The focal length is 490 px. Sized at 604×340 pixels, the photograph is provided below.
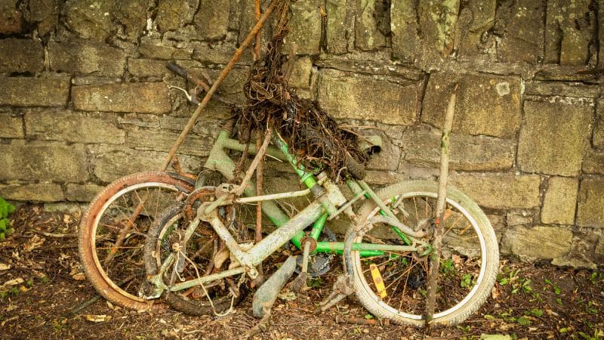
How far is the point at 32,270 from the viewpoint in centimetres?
365

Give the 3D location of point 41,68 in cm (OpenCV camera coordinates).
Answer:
(-201, -78, 379)

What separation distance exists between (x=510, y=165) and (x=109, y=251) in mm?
3105

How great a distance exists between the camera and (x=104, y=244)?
3.94 m

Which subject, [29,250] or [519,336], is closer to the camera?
[519,336]

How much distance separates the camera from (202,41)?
11.8 feet

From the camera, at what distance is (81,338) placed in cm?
305

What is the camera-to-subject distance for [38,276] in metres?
3.62

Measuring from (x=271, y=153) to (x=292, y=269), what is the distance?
81 centimetres

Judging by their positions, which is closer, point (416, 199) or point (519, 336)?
point (519, 336)

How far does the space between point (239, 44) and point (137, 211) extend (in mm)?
1401

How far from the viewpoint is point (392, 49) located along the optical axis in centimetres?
349

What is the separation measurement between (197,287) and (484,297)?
1906 millimetres

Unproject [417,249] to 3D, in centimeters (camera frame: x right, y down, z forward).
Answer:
(75, 52, 319)

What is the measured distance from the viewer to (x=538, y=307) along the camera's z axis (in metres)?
3.44

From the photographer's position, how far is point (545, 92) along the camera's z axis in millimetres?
3467

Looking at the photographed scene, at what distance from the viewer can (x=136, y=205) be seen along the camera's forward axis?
12.7 feet

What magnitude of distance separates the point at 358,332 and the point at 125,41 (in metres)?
2.67

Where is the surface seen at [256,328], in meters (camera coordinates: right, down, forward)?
(-0.29, 1.00, 3.11)

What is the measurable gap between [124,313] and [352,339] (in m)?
1.53
